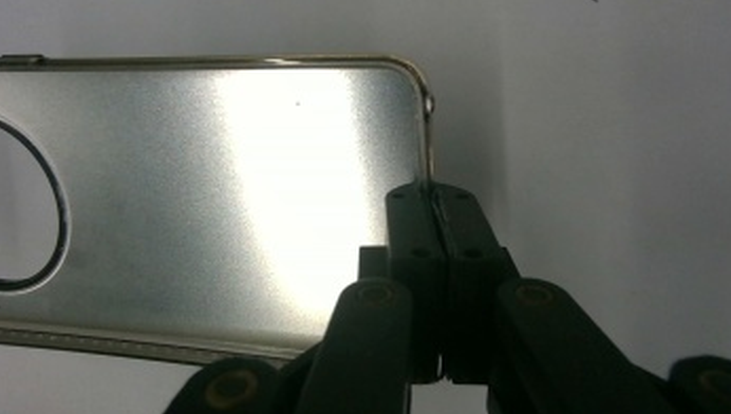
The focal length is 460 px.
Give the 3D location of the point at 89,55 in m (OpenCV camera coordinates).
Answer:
(-0.107, -0.059, 0.181)

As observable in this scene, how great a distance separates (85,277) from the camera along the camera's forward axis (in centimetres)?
13.3

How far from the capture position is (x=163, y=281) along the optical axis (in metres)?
0.126

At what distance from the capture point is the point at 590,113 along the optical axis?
0.124 m

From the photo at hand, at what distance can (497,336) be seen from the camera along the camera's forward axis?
69 mm

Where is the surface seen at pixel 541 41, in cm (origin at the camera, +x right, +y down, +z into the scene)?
(5.0, -4.7, 12.6)

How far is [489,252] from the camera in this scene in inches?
2.95

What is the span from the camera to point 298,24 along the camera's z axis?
15.0cm

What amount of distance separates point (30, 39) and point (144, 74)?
0.426 ft

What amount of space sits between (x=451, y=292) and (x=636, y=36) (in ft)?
0.310

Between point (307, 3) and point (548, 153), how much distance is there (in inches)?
3.54

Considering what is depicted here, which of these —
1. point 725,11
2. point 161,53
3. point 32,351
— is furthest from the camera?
point 32,351

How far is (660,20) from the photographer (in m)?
0.115

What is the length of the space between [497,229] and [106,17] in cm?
16.4

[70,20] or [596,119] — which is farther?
[70,20]

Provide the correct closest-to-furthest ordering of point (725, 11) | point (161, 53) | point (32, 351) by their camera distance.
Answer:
point (725, 11)
point (161, 53)
point (32, 351)

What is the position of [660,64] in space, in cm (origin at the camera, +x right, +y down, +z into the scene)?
(7.9, -3.8, 11.6)

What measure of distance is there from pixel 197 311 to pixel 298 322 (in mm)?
29

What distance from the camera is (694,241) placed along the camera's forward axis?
11.9cm

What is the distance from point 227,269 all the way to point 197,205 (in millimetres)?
18

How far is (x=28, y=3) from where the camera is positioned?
0.188 meters

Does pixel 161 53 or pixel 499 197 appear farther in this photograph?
pixel 161 53
